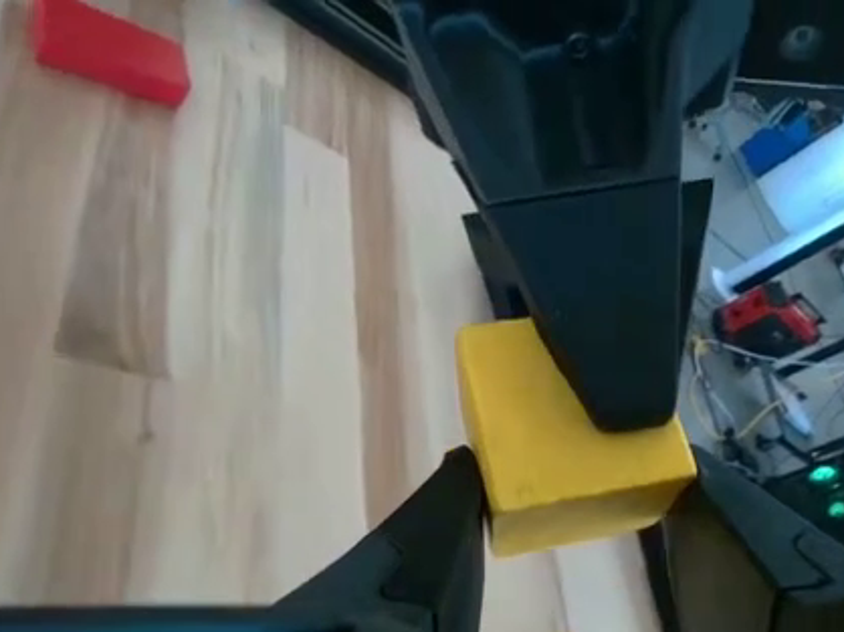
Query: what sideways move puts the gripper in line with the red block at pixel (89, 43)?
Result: 195 mm left to line up with the red block at pixel (89, 43).
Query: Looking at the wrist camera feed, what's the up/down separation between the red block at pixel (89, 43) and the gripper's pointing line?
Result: Around 90 mm up, I think.
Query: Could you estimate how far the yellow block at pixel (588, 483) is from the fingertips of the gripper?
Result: 18 mm.
